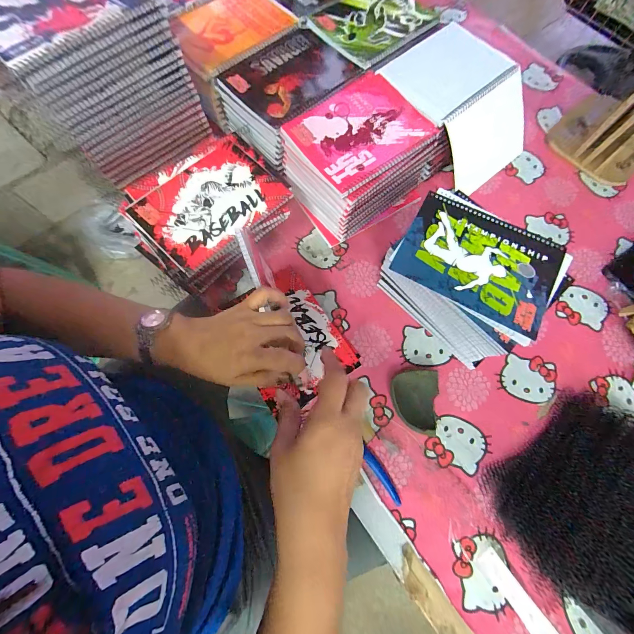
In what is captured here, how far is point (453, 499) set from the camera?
41.4 centimetres

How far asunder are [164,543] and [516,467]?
437 millimetres

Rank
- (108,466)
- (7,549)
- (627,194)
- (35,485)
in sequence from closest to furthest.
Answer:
(7,549) → (35,485) → (108,466) → (627,194)

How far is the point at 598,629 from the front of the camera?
360 mm

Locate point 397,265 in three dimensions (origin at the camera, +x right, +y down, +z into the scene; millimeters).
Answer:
(104, -67, 394)

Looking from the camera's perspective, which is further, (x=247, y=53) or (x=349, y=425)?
(x=247, y=53)

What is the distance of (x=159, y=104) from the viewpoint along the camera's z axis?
1.570 ft

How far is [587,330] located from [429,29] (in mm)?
579

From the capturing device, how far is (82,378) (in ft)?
0.804

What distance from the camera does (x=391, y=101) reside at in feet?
1.598

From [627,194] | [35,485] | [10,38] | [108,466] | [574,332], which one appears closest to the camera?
[35,485]

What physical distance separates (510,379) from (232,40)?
2.420 ft

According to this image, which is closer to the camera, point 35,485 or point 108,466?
point 35,485

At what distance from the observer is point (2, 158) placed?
97.5cm

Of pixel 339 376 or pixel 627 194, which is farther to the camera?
pixel 627 194

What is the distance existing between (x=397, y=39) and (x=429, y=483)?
0.723 meters

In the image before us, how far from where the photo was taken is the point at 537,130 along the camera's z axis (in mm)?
607

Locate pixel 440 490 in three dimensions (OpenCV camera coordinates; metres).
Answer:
(0.170, 0.238, 0.417)

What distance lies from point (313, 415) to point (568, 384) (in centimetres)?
44.0

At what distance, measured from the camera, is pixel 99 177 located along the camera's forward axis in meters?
0.499

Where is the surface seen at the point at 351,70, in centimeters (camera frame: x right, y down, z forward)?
(5.7, -41.0, 50.6)

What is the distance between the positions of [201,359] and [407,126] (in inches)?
17.94

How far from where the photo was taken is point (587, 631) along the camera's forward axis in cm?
36.3
